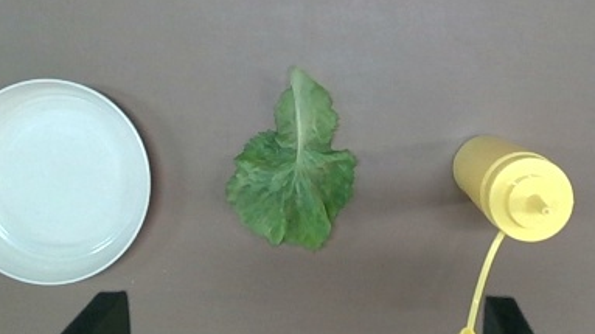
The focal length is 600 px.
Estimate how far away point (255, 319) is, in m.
0.60
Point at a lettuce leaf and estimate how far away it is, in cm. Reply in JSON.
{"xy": [294, 174], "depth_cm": 57.8}
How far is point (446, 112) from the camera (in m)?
0.59
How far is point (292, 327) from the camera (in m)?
0.60
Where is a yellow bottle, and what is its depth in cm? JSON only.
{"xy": [514, 188], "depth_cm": 42.5}
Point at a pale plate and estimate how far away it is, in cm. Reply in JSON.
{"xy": [47, 180], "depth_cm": 59.2}
